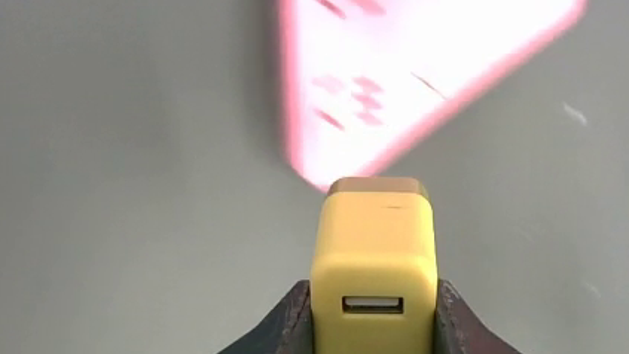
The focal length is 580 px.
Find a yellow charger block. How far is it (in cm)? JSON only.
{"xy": [373, 272], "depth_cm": 11.4}
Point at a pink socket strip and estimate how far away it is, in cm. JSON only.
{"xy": [397, 34], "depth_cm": 21.8}
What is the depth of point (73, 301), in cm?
22.9
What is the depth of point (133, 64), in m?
0.217
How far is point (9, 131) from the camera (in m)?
0.206
